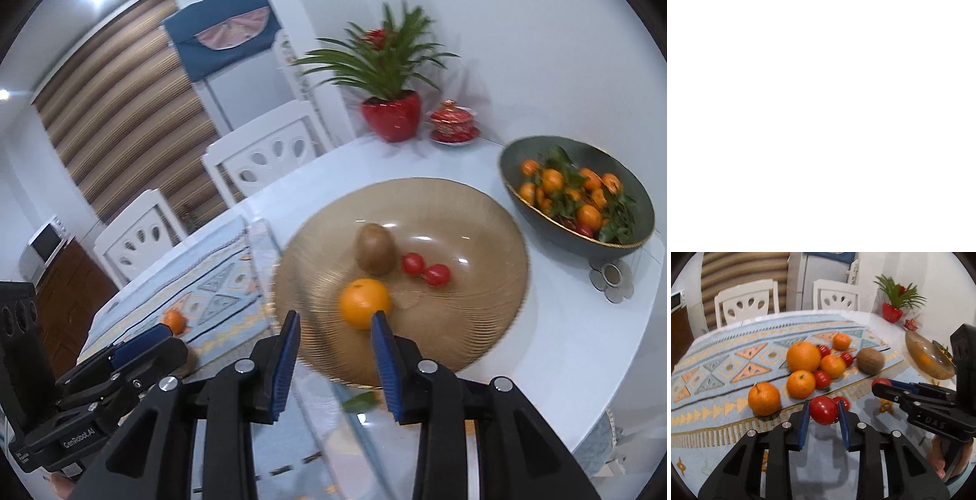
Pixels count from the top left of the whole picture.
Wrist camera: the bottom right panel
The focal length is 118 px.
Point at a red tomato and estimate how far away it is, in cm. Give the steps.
Position in the image: (823, 409)
Opposite edges: (823, 395), (824, 425)
Size in pixels = sqrt((824 - 823)^2 + (425 - 395)^2) = 30 px
Real size: about 3.0 cm
Distance from the camera = focal length * real size / size in pixels = 118 * 3.0 / 30 = 11.8 cm
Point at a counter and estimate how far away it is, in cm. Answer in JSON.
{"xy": [823, 458], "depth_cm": 11.7}
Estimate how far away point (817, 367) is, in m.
0.20
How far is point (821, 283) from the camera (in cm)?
53.6
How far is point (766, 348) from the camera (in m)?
0.24
